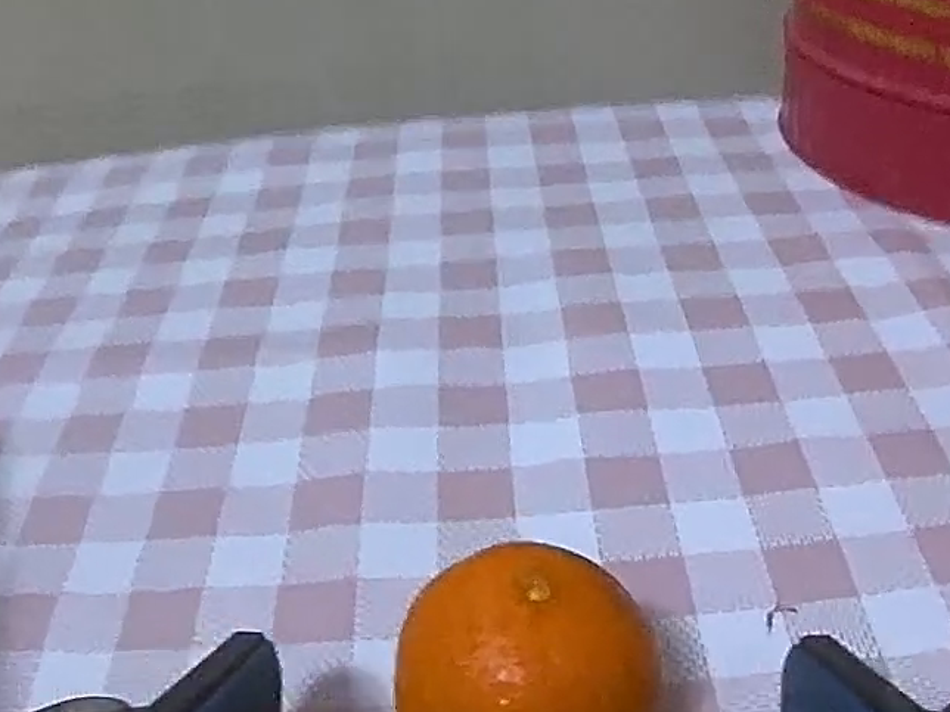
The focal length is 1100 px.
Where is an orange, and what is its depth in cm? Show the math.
Position in the image: (528, 677)
Edge pixels: (396, 675), (660, 675)
Apparent size = 660 - 396 = 264 px
True size ≈ 3.7 cm
Depth = focal length * true size / apparent size = 1100 * 3.7 / 264 = 15.4 cm
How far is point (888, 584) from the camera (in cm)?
18.9
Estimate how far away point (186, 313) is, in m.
0.284
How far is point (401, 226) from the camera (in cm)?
31.7
